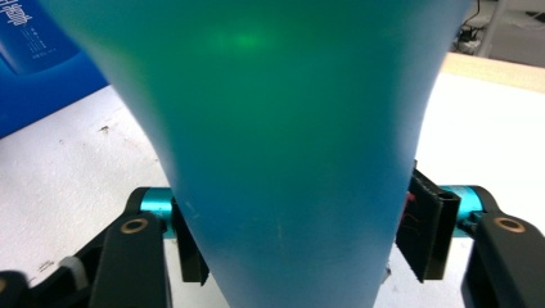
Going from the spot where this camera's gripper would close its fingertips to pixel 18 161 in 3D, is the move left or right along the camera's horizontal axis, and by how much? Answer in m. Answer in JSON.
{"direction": "left", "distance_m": 0.249}

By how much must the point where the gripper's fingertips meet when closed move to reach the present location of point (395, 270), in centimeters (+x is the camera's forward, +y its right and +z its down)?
(4.0, 5.9, 5.8)

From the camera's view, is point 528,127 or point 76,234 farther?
point 528,127

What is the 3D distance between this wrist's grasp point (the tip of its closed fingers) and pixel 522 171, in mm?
179

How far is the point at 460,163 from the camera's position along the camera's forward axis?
0.199 meters

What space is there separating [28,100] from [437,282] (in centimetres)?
39.8

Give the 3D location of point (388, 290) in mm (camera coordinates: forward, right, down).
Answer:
(146, 61, 72)

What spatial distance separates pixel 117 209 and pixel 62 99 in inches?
7.84

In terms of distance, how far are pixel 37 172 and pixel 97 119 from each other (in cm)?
7.6

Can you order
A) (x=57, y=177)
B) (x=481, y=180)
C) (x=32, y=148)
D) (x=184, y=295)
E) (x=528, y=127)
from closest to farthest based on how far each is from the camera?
1. (x=184, y=295)
2. (x=481, y=180)
3. (x=528, y=127)
4. (x=57, y=177)
5. (x=32, y=148)

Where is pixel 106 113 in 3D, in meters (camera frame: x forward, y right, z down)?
(0.304, -0.182, -0.044)

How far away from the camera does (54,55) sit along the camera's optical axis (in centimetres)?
29.5

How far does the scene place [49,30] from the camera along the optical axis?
28.3cm

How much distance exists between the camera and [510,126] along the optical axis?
22.0cm

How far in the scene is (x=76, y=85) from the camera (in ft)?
1.060

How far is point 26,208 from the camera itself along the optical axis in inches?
8.58

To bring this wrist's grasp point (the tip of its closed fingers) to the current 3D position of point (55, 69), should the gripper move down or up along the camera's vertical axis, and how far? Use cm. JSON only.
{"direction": "up", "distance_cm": 9.8}

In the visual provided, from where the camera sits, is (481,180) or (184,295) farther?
(481,180)

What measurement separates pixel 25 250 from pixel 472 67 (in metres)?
0.447

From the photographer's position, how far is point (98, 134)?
0.914 ft

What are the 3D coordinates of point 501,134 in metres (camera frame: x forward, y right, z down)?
(0.215, 0.178, -0.015)

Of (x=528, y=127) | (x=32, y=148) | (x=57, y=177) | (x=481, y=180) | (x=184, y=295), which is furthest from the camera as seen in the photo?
(x=32, y=148)

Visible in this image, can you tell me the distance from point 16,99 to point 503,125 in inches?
17.98

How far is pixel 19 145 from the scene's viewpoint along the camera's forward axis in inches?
11.03

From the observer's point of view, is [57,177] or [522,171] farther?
[57,177]

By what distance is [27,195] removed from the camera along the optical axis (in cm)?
22.8

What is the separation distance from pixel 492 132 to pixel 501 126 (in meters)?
0.012
